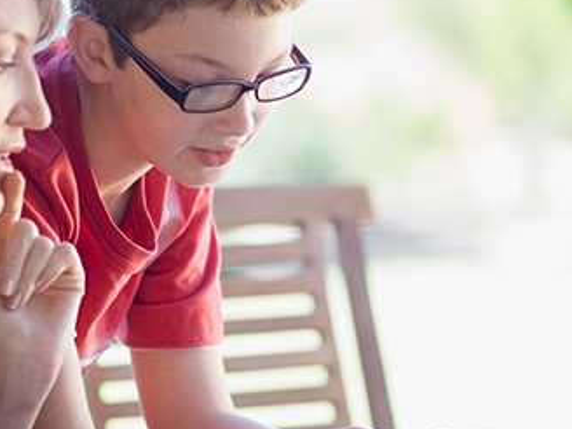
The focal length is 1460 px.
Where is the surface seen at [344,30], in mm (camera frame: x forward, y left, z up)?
(12763, -508, 1600)

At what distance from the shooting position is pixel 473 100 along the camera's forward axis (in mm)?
13191

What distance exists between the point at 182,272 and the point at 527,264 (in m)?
9.62

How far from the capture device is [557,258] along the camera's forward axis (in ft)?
37.6

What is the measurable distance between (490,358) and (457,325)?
1.10m

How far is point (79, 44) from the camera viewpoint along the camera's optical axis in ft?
5.24

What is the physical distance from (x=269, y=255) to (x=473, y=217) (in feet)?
34.2

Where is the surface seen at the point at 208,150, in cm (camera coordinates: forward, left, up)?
(157, 8, 7)

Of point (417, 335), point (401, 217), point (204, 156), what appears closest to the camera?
point (204, 156)

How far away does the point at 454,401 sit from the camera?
20.1ft

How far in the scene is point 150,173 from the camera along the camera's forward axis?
172 centimetres

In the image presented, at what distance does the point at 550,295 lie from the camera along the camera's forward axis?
29.9 feet

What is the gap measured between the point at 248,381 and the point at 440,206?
1019 cm

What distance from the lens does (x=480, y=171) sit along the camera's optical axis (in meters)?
12.8

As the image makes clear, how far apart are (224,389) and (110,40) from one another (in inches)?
18.6

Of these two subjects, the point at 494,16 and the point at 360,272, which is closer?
the point at 360,272

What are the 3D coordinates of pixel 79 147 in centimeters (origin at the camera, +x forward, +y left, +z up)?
(160, 23, 7)

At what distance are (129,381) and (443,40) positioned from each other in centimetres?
1128

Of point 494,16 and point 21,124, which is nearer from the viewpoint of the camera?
point 21,124

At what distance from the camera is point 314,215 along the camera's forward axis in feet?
7.61

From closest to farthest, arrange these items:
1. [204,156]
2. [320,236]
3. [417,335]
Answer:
[204,156] → [320,236] → [417,335]

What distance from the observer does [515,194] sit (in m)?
12.5

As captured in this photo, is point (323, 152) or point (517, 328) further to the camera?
point (323, 152)
